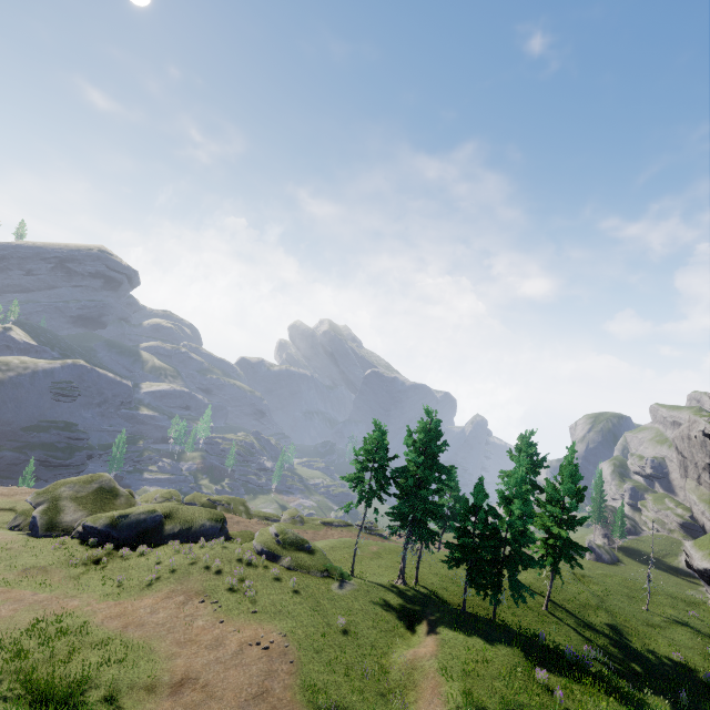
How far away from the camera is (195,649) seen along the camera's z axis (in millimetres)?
18188

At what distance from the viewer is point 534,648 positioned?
1983 cm

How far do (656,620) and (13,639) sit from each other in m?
45.5

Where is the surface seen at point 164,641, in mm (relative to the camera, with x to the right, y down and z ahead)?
(-9973, 15033, 18609)

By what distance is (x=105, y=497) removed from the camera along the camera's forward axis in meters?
35.8

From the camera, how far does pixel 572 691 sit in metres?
16.7

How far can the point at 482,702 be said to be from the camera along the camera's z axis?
15305 millimetres

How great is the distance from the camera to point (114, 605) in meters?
21.7

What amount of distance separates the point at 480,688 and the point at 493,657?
6.07 feet

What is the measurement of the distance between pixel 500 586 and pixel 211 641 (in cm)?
1772

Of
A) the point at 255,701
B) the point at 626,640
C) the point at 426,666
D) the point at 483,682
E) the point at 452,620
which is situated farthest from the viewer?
the point at 626,640

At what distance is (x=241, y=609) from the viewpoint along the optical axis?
70.8 feet

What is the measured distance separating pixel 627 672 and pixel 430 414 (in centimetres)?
2077

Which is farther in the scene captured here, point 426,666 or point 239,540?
point 239,540

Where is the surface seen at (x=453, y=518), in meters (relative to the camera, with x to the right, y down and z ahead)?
(12.54, 20.90, 45.34)

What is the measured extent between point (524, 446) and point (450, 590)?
14.3m

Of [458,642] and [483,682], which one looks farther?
[458,642]

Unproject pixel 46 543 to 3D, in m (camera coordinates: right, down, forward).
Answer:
(-25.95, 15.79, 29.81)

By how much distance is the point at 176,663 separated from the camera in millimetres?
17078

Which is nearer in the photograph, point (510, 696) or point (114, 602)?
point (510, 696)

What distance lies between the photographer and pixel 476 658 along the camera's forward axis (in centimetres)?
1823

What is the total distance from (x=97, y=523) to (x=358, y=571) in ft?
75.1

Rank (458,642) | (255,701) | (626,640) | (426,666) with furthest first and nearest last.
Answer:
(626,640), (458,642), (426,666), (255,701)
